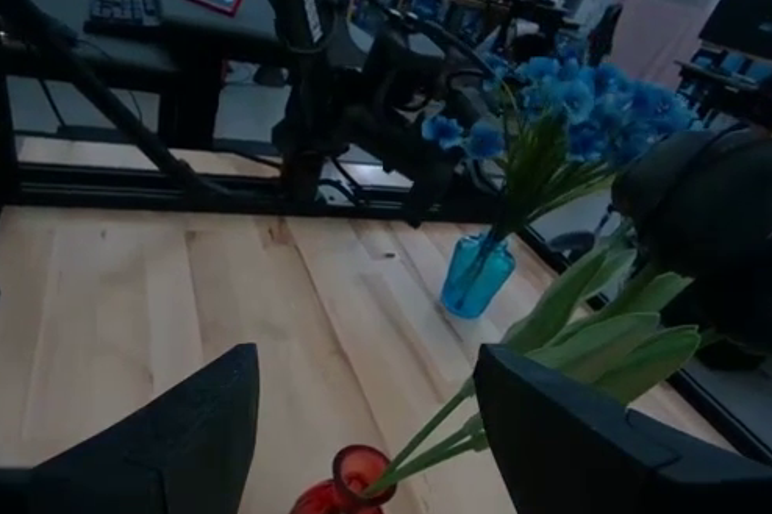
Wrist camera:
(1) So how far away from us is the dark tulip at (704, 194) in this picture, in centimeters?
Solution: 14.5cm
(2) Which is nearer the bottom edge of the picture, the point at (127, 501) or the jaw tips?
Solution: the point at (127, 501)
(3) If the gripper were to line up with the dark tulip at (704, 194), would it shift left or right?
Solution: right
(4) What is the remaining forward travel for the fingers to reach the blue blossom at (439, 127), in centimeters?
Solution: 40.8cm
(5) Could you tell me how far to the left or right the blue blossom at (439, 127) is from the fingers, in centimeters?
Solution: right 9.8cm
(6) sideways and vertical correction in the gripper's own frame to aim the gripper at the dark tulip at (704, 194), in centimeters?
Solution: right 9.9cm / up 2.7cm
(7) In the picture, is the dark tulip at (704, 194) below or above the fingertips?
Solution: above
